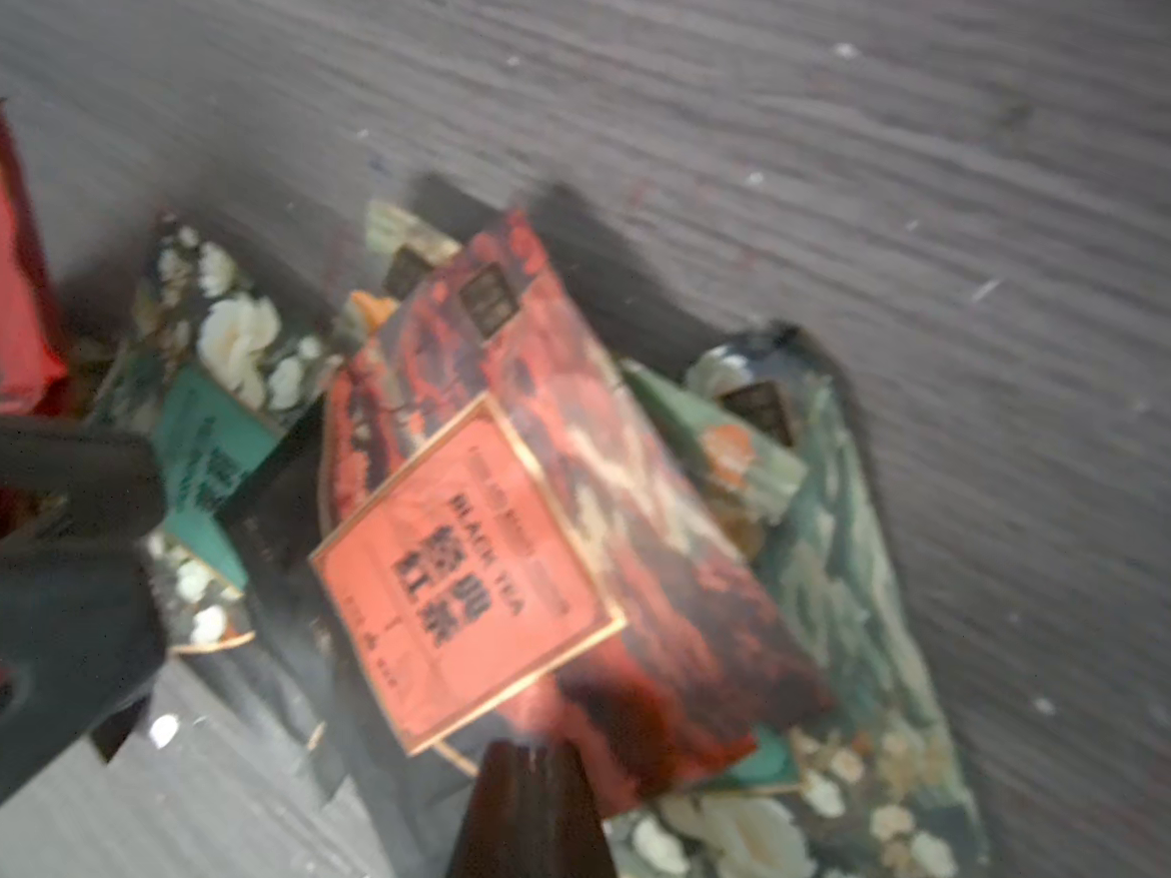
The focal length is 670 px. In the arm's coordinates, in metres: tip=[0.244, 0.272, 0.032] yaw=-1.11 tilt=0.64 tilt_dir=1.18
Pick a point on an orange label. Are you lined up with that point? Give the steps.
Orange label: at (481, 574)
Going straight down, the gripper lands at: (604, 715)
Offset right in the picture ≈ -0.011 m
Offset up in the picture ≈ 0.025 m
Picture right, in the arm's axes = (cos(yaw), sin(yaw)) = (cos(-1.11), sin(-1.11)) = (0.445, -0.896)
Picture up, in the arm's axes = (-sin(yaw), cos(yaw)) = (0.896, 0.445)
Move = offset right × picture right + offset up × picture up = -0.011 × (0.445, -0.896) + 0.025 × (0.896, 0.445) = (0.018, 0.021) m
Target = tip + move = (0.244, 0.272) + (0.018, 0.021) = (0.262, 0.293) m
Distance to move = √(0.018² + 0.021²) = 0.028 m
Lined up (within 0.02 m)? 0.028 ≥ 0.02, so no
